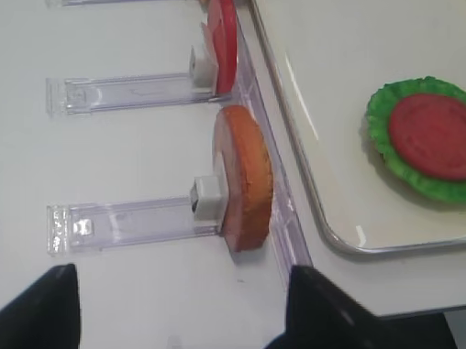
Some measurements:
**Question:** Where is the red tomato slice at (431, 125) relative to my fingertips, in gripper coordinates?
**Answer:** Right by 20.0 cm, down by 2.2 cm, forward by 24.5 cm.

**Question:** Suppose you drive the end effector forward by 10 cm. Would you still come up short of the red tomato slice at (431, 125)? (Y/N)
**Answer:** Y.

